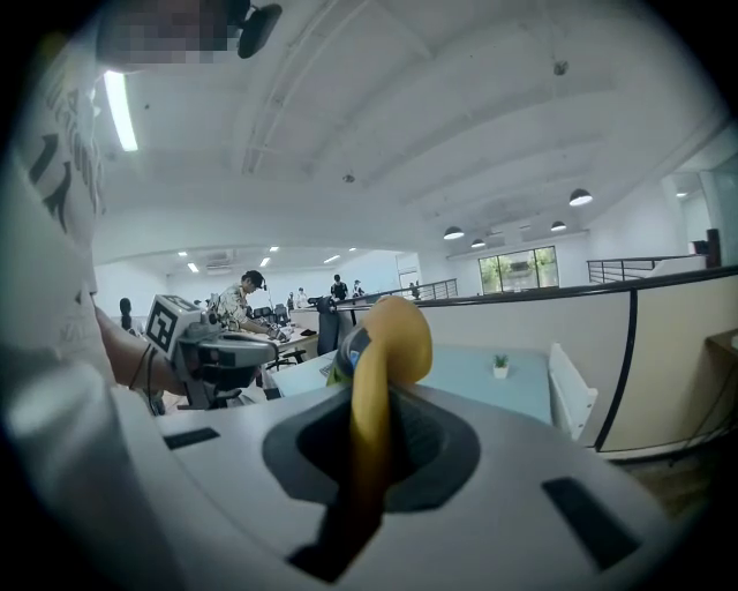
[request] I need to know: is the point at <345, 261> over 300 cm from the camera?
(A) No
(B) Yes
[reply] B
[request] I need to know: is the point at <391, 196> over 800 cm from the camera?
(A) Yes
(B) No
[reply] B
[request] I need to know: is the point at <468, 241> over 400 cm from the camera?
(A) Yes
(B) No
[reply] A
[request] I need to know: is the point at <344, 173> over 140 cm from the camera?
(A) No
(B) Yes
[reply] B
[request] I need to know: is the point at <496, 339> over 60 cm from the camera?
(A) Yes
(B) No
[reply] A
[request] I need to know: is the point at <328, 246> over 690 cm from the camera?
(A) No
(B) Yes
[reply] A
